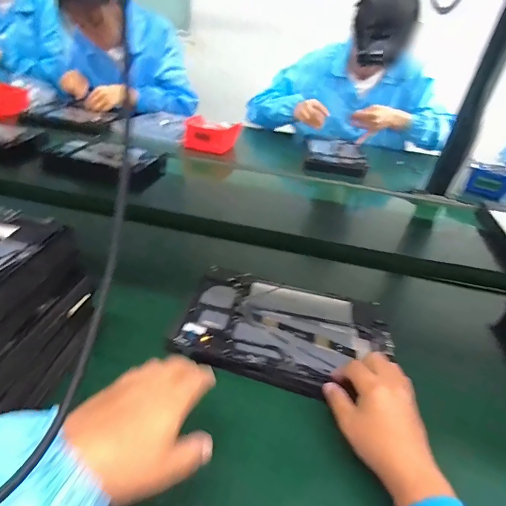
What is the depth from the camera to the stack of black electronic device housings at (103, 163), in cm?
88.4
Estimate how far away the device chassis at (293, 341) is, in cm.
44.4
